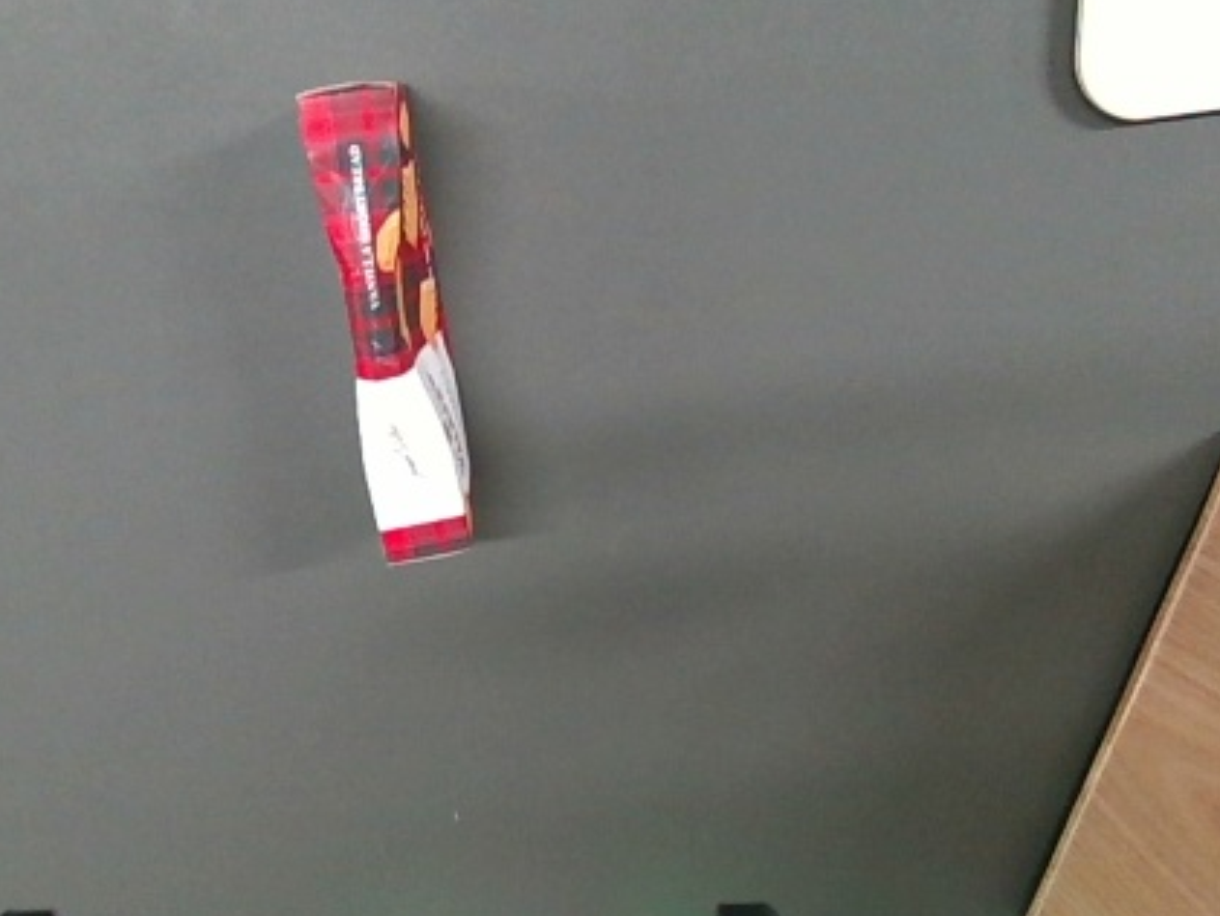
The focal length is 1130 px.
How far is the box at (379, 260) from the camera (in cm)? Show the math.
Actual size ≈ 20.4 cm
Edges: (349, 86), (431, 557)
Size in pixels = √((431 - 349)² + (557 - 86)²) = 478 px
Depth = focal length × actual size / size in pixels = 1130 × 20.4 / 478 = 48.2 cm
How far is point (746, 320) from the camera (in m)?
0.595
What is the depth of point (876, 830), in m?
0.702
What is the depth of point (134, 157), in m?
0.560
